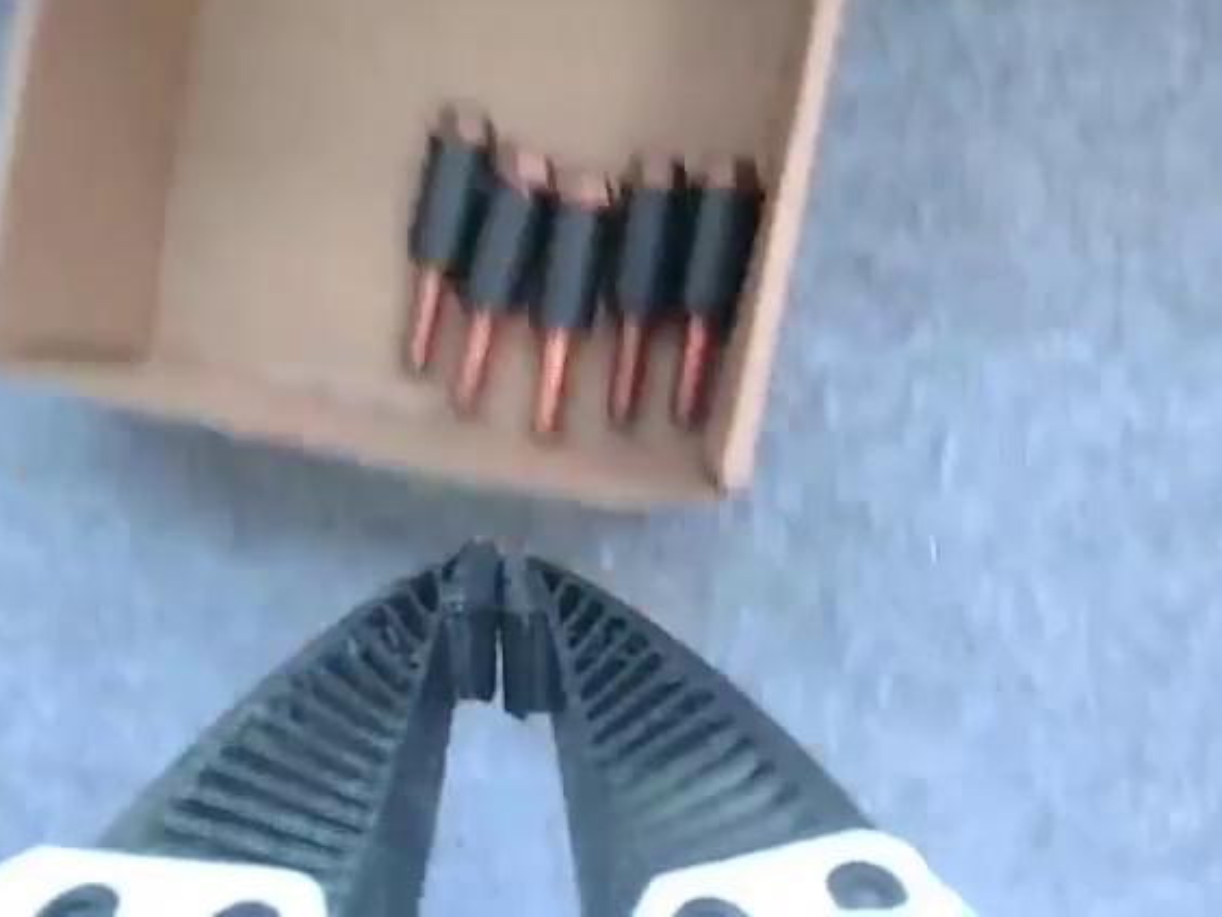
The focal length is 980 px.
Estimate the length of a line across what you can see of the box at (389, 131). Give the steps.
True span ≈ 18.6 cm
Edge pixels: (7, 63), (805, 206)
Span in pixels = √((805 - 7)² + (206 - 63)²) = 811 px
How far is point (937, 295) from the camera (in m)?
0.270
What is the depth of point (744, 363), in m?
0.213
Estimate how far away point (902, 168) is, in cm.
27.2
